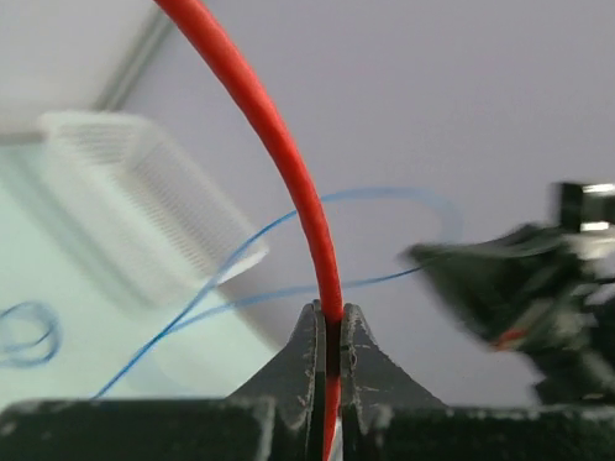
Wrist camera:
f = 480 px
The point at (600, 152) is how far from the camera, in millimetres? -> 689
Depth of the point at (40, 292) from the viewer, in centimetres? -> 63.7
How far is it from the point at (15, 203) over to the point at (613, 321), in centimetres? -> 75.3
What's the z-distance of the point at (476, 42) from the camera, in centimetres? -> 71.8
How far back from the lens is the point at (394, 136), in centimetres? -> 79.1
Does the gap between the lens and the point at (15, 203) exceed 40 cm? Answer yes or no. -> Yes.
